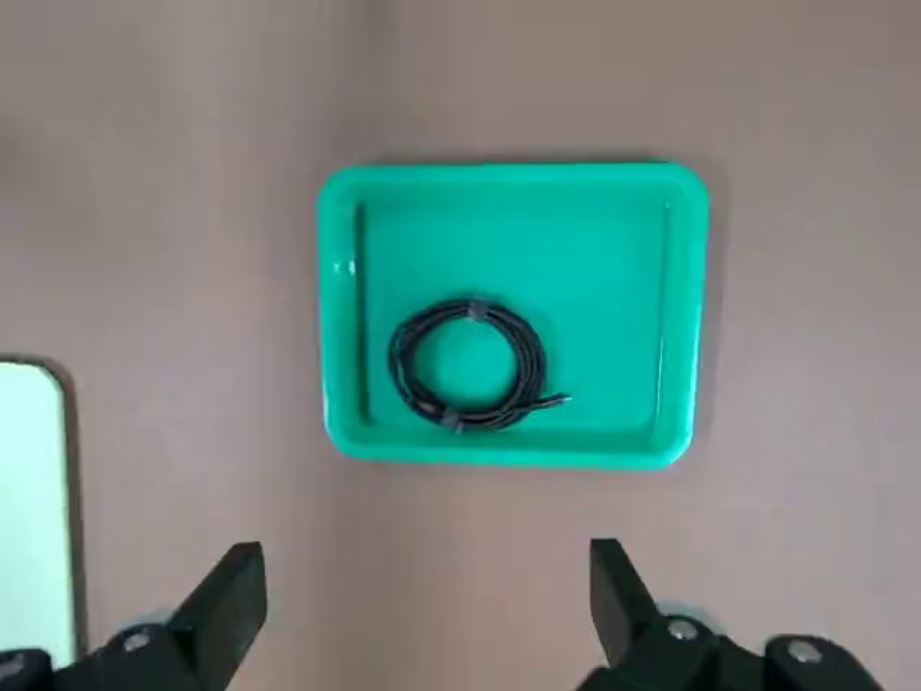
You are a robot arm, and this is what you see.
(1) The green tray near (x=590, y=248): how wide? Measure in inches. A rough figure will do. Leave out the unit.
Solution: 13
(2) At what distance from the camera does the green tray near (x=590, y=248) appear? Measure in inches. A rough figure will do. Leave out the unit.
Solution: 20
